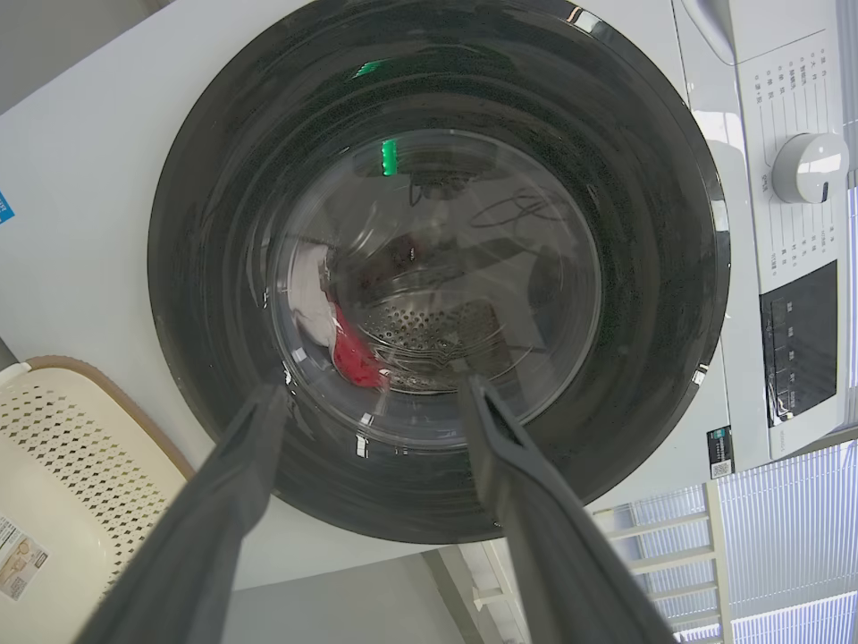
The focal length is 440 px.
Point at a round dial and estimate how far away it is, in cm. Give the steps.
Position in the image: (811, 162)
Opposite edges: (773, 168), (848, 168)
Apparent span = 848 - 773 = 75 px
Real span ≈ 5.7 cm
Depth = focal length · real span / apparent span = 440 · 5.7 / 75 = 33.4 cm
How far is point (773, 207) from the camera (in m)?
0.34
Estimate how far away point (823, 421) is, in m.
0.42
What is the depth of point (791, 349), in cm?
38.5
